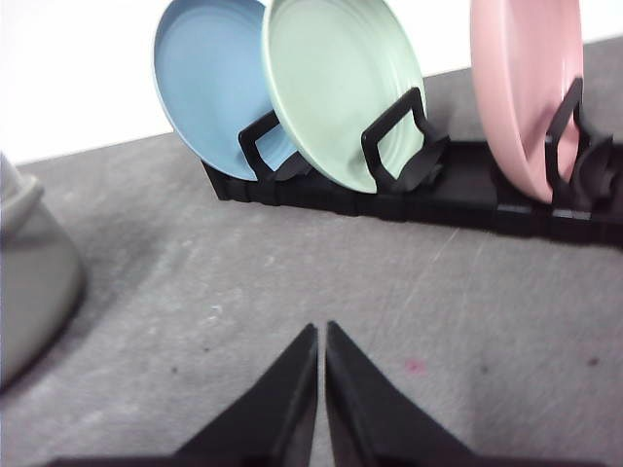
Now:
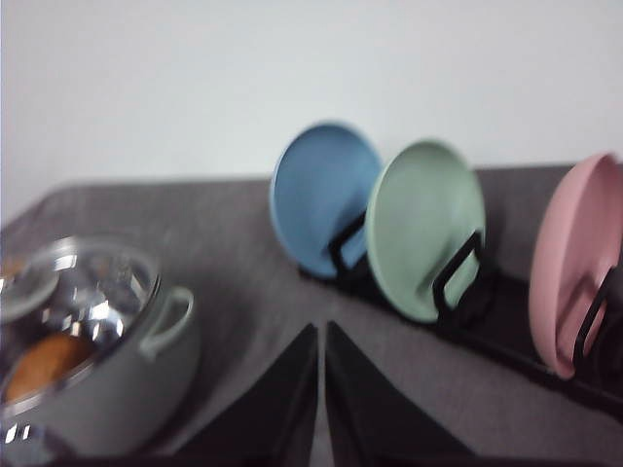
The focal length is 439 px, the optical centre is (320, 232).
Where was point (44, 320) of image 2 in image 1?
out of view
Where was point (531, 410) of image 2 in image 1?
[503, 262]
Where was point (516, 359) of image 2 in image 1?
[477, 209]
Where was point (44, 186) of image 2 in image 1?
out of view
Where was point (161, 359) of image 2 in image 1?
out of view
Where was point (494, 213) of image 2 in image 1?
[439, 104]
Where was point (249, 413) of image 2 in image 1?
on the gripper
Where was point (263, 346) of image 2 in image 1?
[166, 269]
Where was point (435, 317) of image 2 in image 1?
[374, 189]
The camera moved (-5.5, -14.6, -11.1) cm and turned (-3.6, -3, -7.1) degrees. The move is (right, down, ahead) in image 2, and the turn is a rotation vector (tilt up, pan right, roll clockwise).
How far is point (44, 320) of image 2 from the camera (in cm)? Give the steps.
In image 1: out of view, so can't triangulate
Depth ≈ 52.5 cm
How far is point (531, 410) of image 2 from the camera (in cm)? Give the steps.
In image 1: (503, 262)
Lens distortion: small
Without the rotation = (503, 262) rotated by (3.6, 3, 7.1) degrees = (526, 259)
Shift in y = 259 − 410 = -151 px
Pixels from centre = 259 − 232 = 27 px
Depth = (focal length × move down − pixels from centre × move ahead) / shift = (439 × (-14.6) − 27 × (-11.1)) / (-151) = (-6409.4 − (-299.7)) / (-151) = -6109.7 / (-151) = 40.5 cm
